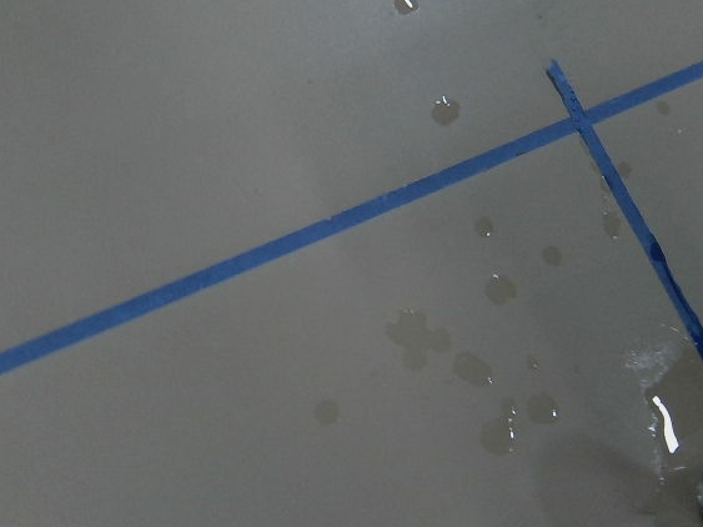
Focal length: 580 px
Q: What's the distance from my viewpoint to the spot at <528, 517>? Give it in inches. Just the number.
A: 11.8
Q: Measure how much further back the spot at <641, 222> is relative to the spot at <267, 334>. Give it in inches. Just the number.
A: 1.8
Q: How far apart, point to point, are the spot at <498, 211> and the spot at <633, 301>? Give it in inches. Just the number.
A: 3.7
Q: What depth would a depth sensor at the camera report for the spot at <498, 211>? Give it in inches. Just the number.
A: 13.1
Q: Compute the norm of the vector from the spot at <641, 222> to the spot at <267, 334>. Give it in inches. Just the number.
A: 9.0
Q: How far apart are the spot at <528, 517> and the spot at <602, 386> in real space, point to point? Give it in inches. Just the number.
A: 3.2
